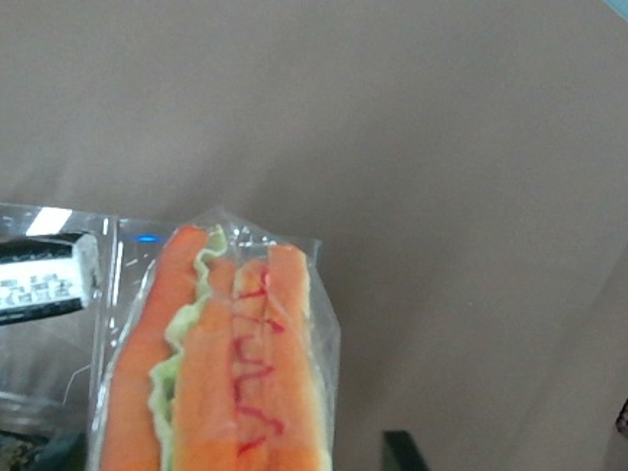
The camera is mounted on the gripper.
Please identify which of pixel [297, 424] and pixel [548, 25] is nearest the camera.
pixel [297, 424]
Please identify which of pixel [311, 330] and pixel [421, 334] is nearest the camera.
pixel [311, 330]
What's the spatial distance between pixel [297, 424] and pixel [311, 330]?
0.043 m
Report the depth value at pixel [571, 153].
0.410 m
Measure the straight-line distance from pixel [552, 121] to pixel [553, 222].
0.071 m
How far into the scene is pixel [552, 121], counting from the camera?
0.406 m
Tell me how far into the scene pixel [553, 222] sits, measured from the camera.
0.408 m
